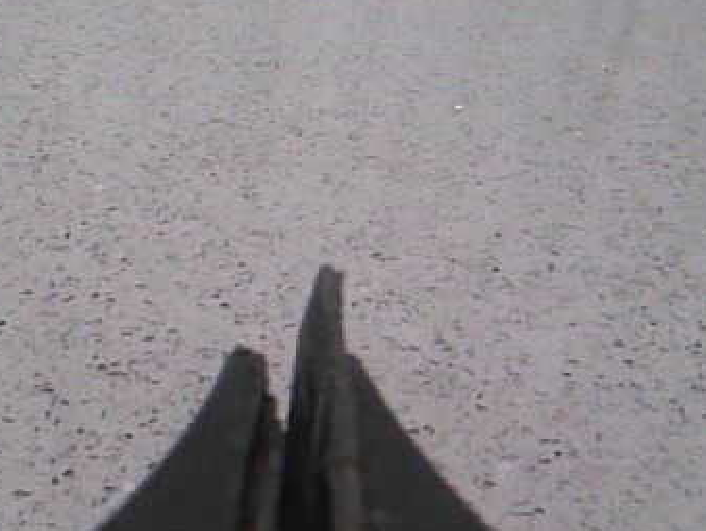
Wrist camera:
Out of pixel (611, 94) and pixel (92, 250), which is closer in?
Pixel (92, 250).
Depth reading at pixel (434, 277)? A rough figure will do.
28 centimetres.
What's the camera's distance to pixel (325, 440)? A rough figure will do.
10 centimetres.
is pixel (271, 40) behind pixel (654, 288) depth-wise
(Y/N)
Y.
